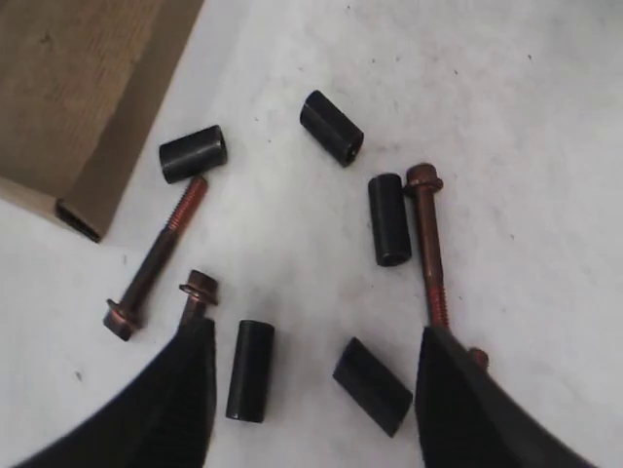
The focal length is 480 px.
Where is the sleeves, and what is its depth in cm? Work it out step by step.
Position in the image: (389, 219)
Opposite edges: (383, 174), (394, 265)
Size in the image = √((394 - 383)² + (265 - 174)²) = 92 px
Real size ≈ 4.0 cm
Distance = focal length × real size / size in the image = 480 × 4.0 / 92 = 20.9 cm
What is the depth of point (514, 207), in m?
0.209
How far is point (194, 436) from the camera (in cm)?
10.8
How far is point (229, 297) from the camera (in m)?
0.212
